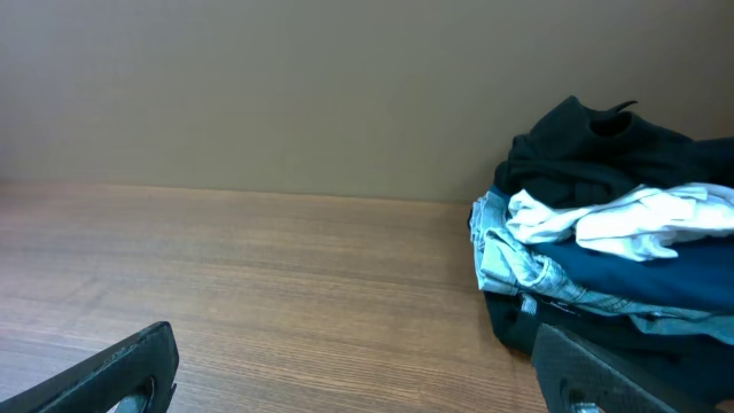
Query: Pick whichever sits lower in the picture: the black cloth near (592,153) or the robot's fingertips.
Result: the robot's fingertips
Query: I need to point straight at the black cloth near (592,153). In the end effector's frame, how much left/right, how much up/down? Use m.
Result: 0.217 metres to the right; 0.030 metres down
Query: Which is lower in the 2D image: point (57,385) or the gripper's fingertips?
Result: point (57,385)
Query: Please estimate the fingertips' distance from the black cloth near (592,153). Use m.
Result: 0.348 metres
